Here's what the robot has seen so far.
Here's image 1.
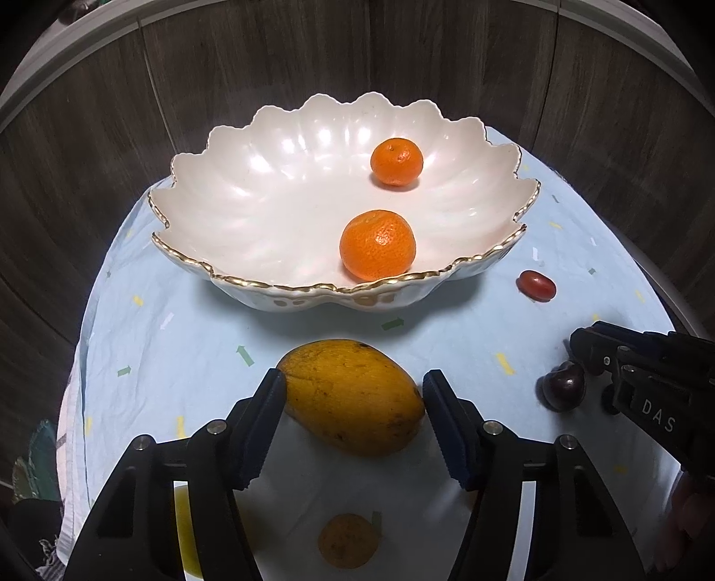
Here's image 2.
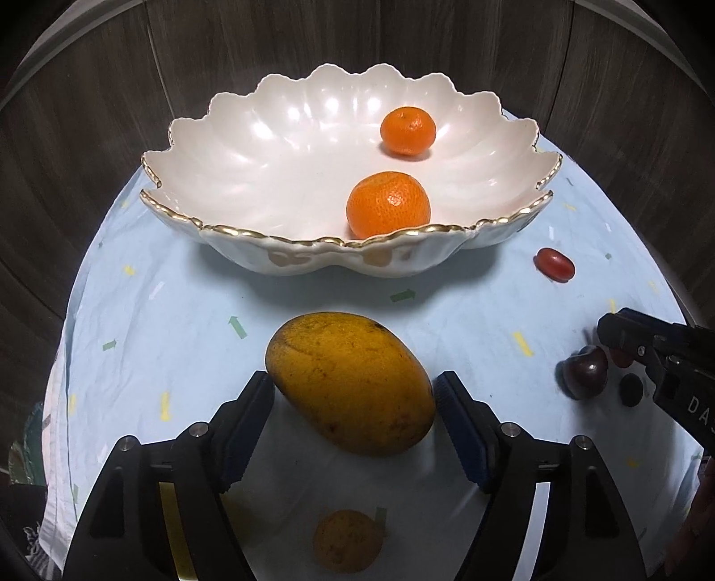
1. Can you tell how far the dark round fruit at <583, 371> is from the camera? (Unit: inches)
3.9 in
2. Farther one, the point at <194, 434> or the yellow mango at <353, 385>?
the yellow mango at <353, 385>
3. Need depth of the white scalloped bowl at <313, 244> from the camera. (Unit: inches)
3.4 in
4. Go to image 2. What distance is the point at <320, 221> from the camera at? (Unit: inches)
6.5 in
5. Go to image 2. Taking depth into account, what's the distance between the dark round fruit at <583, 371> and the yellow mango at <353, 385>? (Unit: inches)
4.5 in
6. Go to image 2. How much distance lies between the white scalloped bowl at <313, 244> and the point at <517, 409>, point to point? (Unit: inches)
4.6 in
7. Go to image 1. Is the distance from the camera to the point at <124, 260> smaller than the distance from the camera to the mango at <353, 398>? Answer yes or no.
no
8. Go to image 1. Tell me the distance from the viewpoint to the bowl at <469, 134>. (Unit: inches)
8.1 in
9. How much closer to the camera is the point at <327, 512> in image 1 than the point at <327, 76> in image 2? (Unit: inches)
4.5 in
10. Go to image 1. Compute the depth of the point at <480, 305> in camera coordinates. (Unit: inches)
6.5 in
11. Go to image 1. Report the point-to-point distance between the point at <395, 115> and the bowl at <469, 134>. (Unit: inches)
3.5 in
